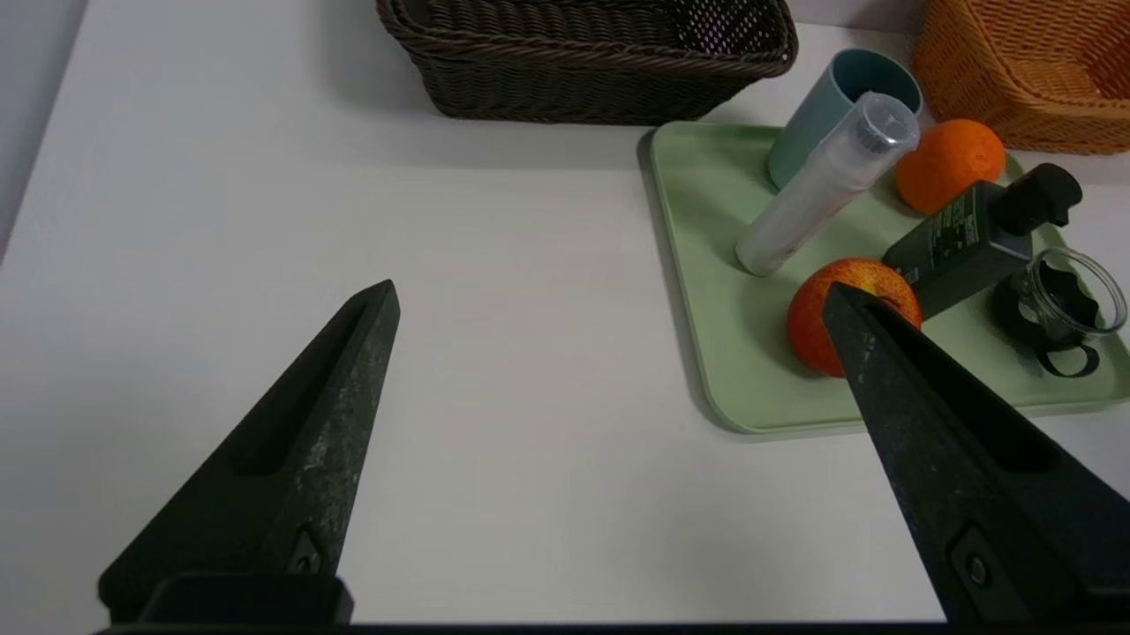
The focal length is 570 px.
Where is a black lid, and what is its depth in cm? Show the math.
Position in the image: (1034, 201)
Opposite edges: (1019, 179), (1052, 222)
Size in the image = √((1052 - 1019)² + (222 - 179)²) = 54 px
Actual size ≈ 3.3 cm
Distance from the camera = focal length × actual size / size in the image = 570 × 3.3 / 54 = 34.8 cm
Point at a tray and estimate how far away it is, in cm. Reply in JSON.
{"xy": [766, 395], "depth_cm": 39.5}
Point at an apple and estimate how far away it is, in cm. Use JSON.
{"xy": [861, 272], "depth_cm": 37.4}
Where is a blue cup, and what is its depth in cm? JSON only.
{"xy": [861, 71], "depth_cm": 42.2}
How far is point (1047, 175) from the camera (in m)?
0.344
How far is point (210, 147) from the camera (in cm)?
40.3
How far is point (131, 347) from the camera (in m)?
0.333
